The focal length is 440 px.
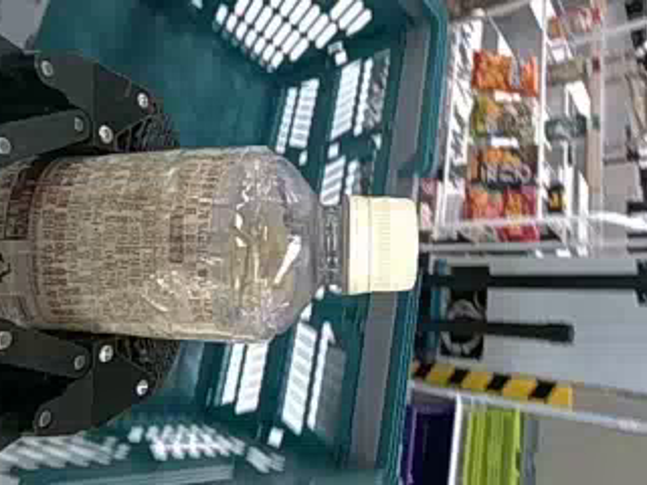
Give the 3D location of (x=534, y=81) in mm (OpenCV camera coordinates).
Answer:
(710, -540, 1436)

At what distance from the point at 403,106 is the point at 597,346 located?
175.5 centimetres

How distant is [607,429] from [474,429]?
0.51m

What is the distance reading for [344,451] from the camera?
1.149 ft

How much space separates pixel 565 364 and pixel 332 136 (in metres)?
1.76

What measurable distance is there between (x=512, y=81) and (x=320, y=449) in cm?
143.4

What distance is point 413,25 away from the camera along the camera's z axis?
429 mm

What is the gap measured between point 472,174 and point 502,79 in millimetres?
344

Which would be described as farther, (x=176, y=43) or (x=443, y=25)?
(x=176, y=43)

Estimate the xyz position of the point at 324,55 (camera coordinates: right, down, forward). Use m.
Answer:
(0.002, -0.219, 0.512)

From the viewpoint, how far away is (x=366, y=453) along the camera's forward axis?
33.5cm

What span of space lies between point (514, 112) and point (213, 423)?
1.35 meters

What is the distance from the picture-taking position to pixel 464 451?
162.1 cm

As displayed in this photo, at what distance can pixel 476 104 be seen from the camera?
1.47m

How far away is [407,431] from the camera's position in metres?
1.59

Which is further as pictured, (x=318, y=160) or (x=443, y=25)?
(x=318, y=160)

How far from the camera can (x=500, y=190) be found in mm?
1373

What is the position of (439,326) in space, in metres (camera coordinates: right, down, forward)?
(0.456, 0.328, 1.703)

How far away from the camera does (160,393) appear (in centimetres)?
45.9

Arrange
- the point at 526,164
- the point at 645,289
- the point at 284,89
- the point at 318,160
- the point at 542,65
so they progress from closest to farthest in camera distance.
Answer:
the point at 318,160
the point at 284,89
the point at 645,289
the point at 542,65
the point at 526,164

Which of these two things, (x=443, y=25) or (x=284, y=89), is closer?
(x=443, y=25)

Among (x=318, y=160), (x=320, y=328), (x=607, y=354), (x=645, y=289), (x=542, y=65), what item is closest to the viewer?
(x=320, y=328)

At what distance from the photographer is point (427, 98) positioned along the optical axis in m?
0.40
